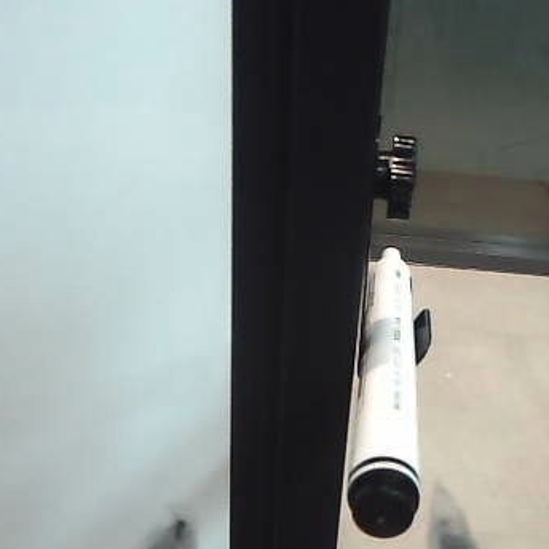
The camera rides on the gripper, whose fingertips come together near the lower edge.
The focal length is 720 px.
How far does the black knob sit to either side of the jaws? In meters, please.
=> right 0.010 m
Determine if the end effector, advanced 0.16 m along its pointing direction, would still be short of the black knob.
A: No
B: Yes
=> A
